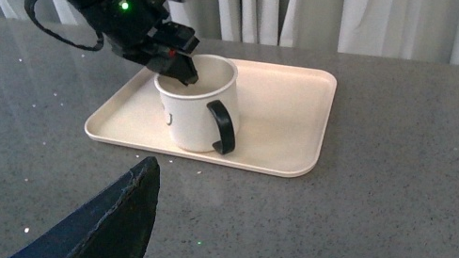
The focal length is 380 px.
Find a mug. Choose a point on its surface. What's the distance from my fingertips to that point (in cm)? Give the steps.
Where the fingertips would meet: at (313, 169), depth: about 10.0 cm
Mug: at (201, 109), depth: about 40.4 cm
Ahead = object depth - fingertip depth = 40.4 - 10.0 = 30.4 cm
Right of the fingertips: about -9.7 cm
Down from the fingertips: about 0.4 cm
Straight-line distance = sqrt(ahead^2 + right^2 + down^2) = sqrt(30.4^2 + (-9.7)^2 + 0.4^2) = 31.9 cm
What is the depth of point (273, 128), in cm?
49.2
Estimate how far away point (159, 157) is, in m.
0.45
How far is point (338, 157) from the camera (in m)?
0.45
